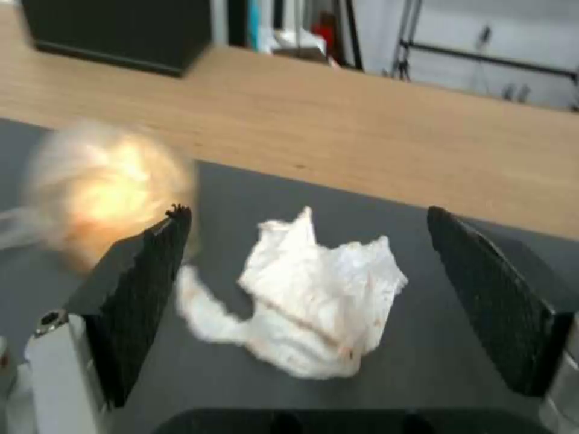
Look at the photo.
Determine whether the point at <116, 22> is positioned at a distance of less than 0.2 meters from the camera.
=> No.
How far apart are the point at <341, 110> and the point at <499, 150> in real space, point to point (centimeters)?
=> 19.4 centimeters or so.
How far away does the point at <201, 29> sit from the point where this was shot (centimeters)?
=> Approximately 40.5 centimeters.
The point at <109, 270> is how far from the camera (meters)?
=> The point at <109, 270> sits about 0.083 meters away.
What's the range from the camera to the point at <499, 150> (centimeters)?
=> I'd estimate 35.7 centimeters.
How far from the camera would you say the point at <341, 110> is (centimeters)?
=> It's 36.6 centimeters away.
